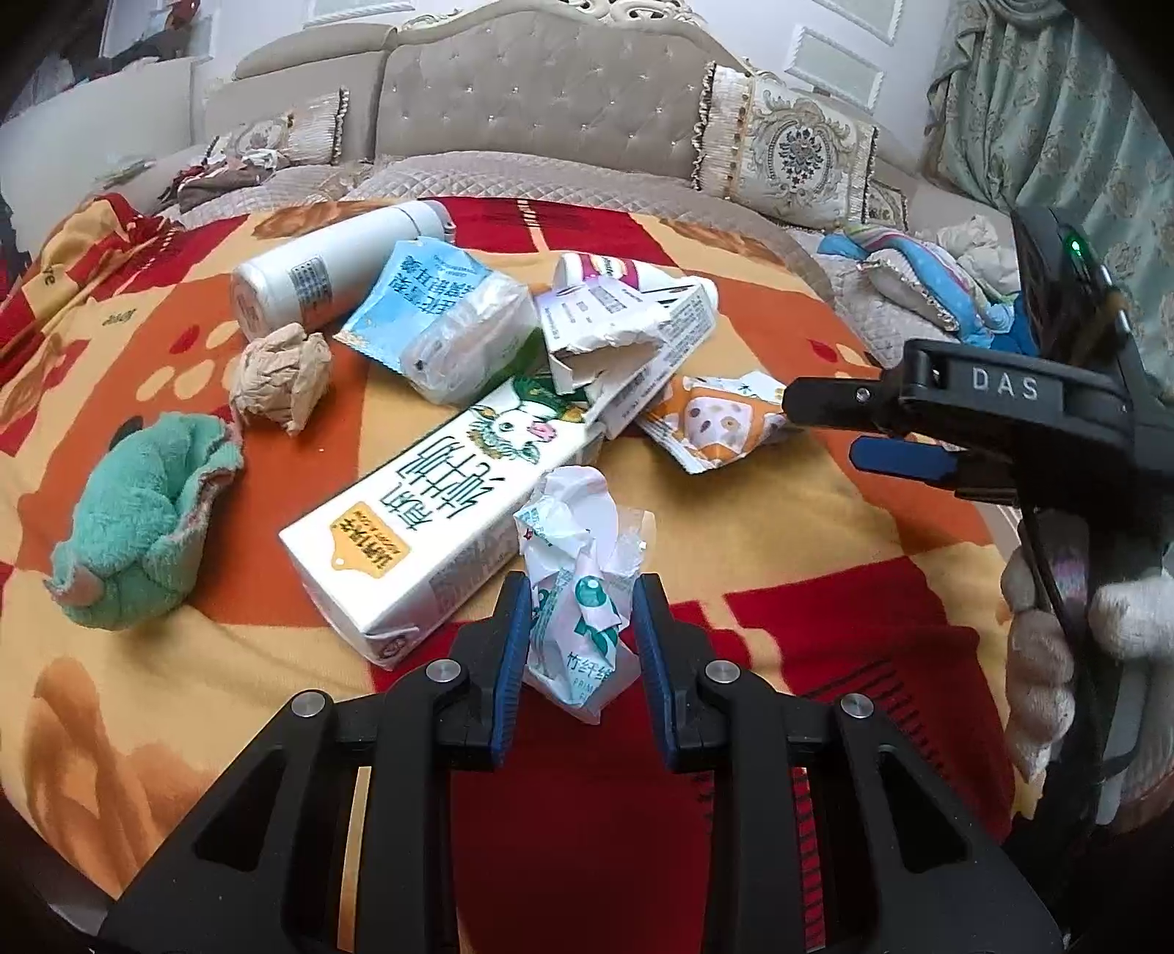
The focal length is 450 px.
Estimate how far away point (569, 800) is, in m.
0.116
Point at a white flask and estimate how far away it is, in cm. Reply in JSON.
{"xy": [331, 265], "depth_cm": 22.2}
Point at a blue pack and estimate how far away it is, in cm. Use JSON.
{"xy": [441, 323], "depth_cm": 15.0}
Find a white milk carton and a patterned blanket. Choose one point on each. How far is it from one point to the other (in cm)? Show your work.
White milk carton: pixel (441, 514), depth ≈ 13.5 cm
Patterned blanket: pixel (734, 544), depth ≈ 19.5 cm
Gap in the image plane ≈ 11.4 cm
Depth gap = 19.5 − 13.5 = 6.0 cm
Total distance = √(gap in the image plane² + depth gap²) = √(11.4² + 6.0²) = 12.9 cm
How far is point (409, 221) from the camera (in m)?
0.264
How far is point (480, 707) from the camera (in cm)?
7.3
